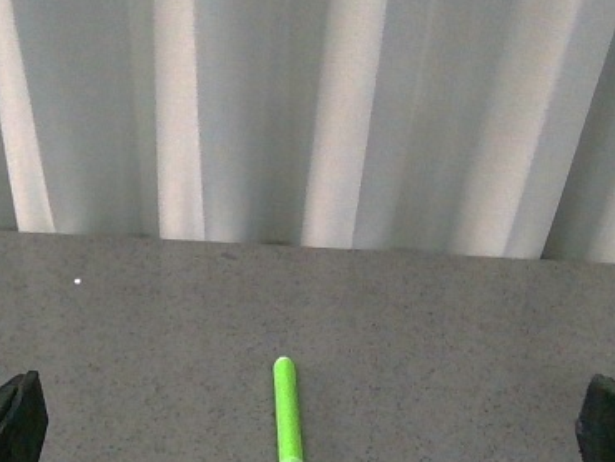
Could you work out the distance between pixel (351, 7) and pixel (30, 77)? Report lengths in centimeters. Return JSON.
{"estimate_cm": 28.2}
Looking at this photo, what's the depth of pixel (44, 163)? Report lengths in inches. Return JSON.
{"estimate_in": 24.2}
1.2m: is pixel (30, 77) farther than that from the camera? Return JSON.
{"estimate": false}
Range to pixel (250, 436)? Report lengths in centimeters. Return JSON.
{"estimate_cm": 44.4}
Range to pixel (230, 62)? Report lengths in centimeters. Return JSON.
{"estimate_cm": 58.4}
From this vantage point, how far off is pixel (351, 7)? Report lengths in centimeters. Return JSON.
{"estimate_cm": 56.0}
